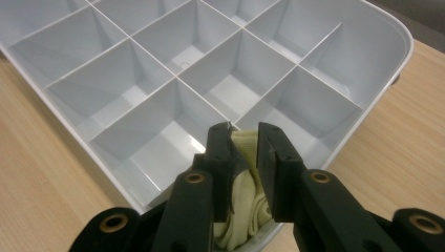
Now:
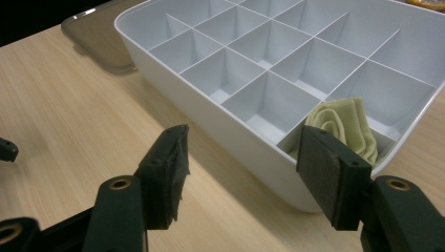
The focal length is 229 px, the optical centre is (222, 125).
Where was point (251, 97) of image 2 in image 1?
[159, 107]
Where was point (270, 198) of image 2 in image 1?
hidden
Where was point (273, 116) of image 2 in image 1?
[193, 123]
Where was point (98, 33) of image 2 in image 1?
out of view
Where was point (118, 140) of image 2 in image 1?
out of view
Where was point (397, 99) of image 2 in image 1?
[326, 112]
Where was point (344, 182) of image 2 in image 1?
on the gripper
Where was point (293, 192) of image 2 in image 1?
hidden
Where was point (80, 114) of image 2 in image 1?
out of view
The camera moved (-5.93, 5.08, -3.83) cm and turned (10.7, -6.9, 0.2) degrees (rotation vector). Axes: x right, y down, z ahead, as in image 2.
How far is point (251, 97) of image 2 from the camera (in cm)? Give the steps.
Same point in image 1: (159, 107)
Lens distortion: small
With the camera's turn undone = (159, 107) rotated by (-10.7, 6.9, -0.2) degrees = (188, 150)
Parallax in x = 188 − 251 = -63 px
Pixels from centre = 188 − 222 = -34 px
Depth = (focal length × move right − pixels from centre × move ahead) ÷ parallax = (229 × (-5.93) − (-34) × (-3.83)) ÷ (-63) = (-1357.97 − 130.22) ÷ (-63) = -1488.19 ÷ (-63) = 23.6 cm
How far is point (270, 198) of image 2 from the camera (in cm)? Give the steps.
Same point in image 1: hidden, so can't triangulate
Depth ≈ 20.4 cm
